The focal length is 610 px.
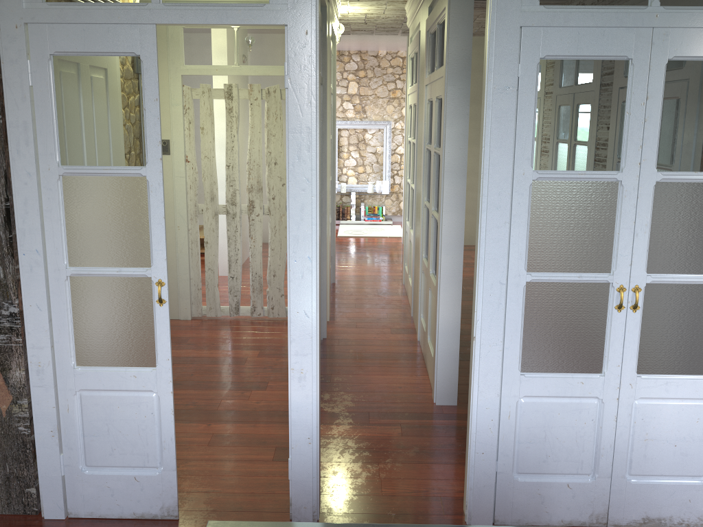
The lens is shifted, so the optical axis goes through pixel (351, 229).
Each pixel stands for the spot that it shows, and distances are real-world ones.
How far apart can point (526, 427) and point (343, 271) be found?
480 centimetres

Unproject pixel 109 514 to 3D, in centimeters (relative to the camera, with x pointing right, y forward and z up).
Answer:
(-111, 279, -131)

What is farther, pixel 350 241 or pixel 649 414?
pixel 350 241

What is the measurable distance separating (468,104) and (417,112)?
1.82m

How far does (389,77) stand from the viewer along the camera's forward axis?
34.8 feet

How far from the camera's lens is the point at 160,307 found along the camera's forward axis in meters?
2.61

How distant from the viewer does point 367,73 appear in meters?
10.6

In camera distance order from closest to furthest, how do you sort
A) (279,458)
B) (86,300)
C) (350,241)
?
(86,300) < (279,458) < (350,241)

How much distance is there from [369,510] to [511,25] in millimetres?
2249

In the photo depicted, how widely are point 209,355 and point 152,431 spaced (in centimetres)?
203

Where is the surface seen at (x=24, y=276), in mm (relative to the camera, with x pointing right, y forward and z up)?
(-1389, 2581, -198)

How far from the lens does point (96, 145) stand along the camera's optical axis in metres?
2.50

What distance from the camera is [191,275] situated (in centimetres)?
553

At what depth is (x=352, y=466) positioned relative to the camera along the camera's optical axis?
10.6 feet

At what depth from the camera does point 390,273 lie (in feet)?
24.0

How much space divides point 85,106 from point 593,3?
2068mm

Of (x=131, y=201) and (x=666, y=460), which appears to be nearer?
(x=131, y=201)

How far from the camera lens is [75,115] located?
2.49 metres

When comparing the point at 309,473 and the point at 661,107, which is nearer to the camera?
the point at 661,107

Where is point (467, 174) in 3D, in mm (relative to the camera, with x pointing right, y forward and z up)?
(1696, 8859, 800)

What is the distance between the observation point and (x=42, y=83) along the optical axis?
8.03 ft

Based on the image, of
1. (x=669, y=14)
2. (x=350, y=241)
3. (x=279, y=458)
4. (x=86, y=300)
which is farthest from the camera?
(x=350, y=241)

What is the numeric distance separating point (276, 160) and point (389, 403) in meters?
2.40
